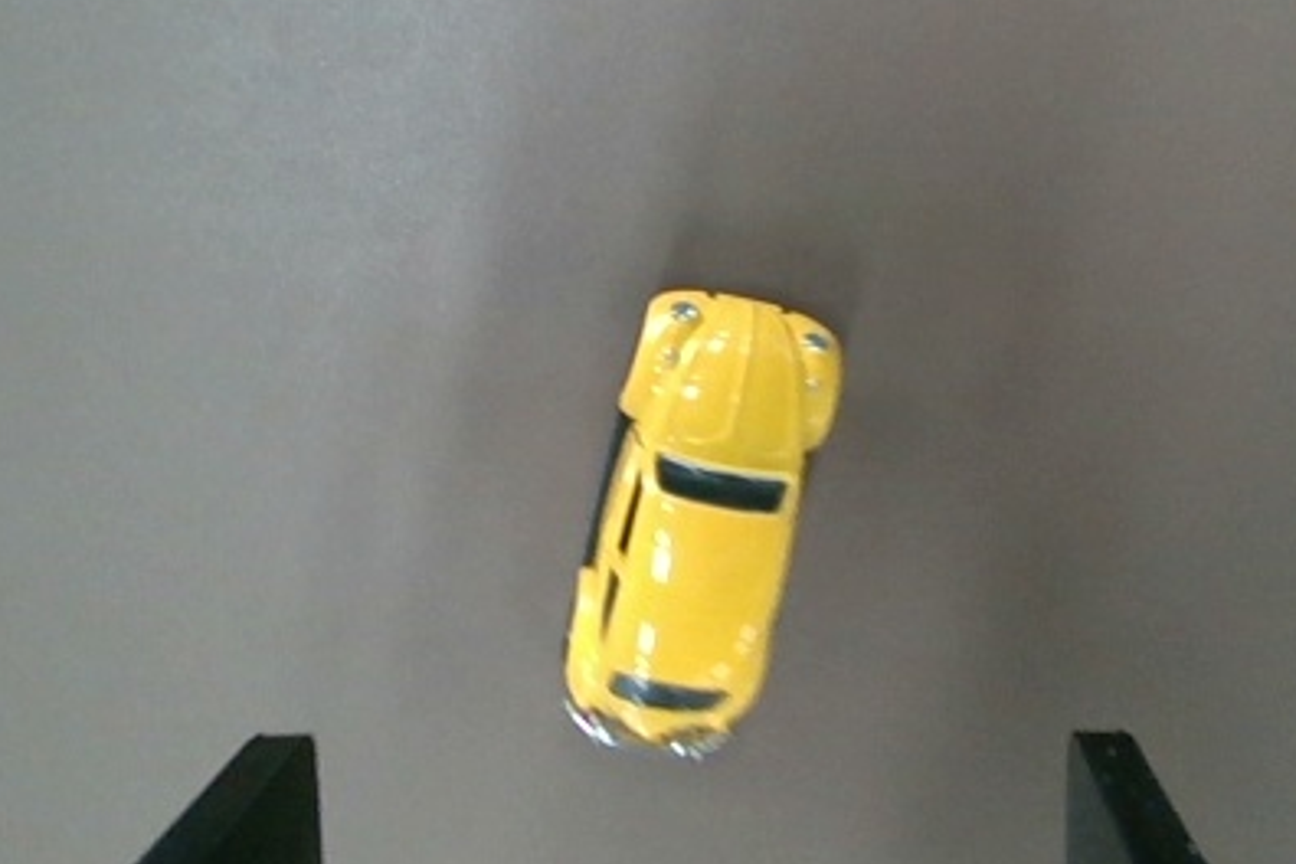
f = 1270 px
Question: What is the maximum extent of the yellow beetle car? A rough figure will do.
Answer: Probably 4 inches.

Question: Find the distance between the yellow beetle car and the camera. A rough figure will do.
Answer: It's roughly 11 inches from the lens.

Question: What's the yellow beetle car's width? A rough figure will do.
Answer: My estimate is 2 inches.

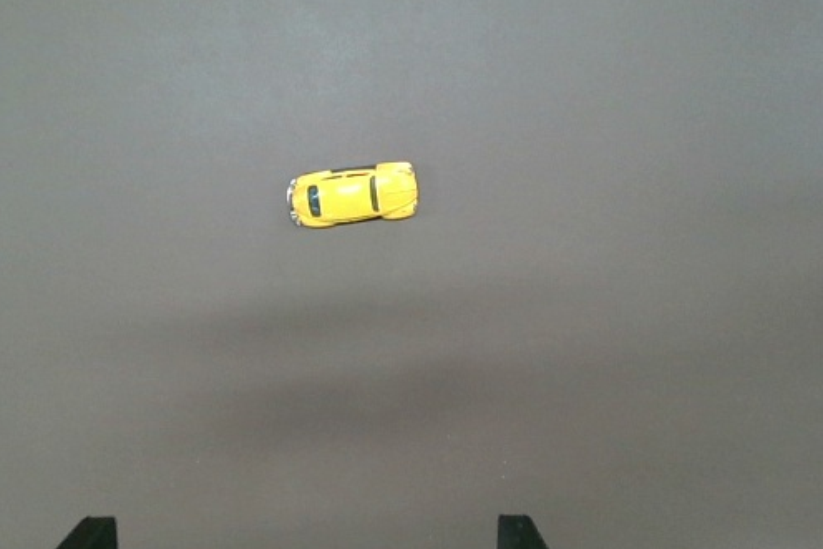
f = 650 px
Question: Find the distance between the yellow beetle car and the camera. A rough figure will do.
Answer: It's roughly 21 inches from the lens.

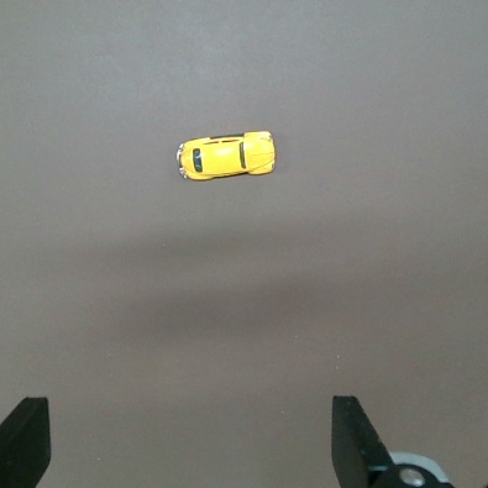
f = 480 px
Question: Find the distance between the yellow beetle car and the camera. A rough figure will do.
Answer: It's roughly 21 inches from the lens.

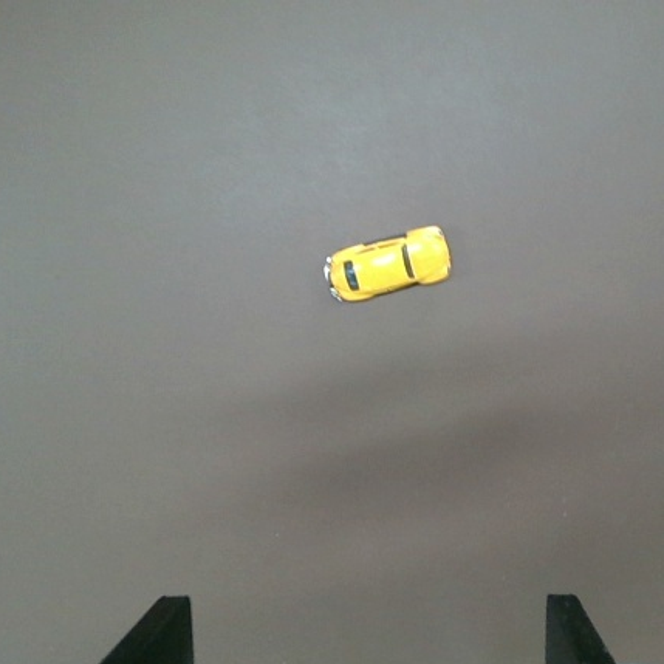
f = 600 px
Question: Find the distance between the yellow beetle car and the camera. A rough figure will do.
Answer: It's roughly 20 inches from the lens.

